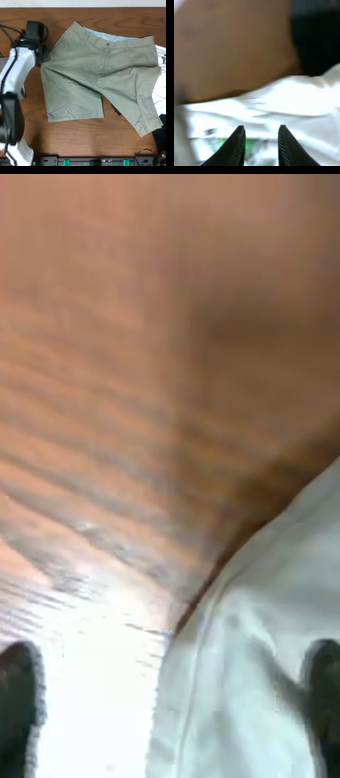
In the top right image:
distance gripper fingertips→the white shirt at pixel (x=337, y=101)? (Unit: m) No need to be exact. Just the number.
0.12

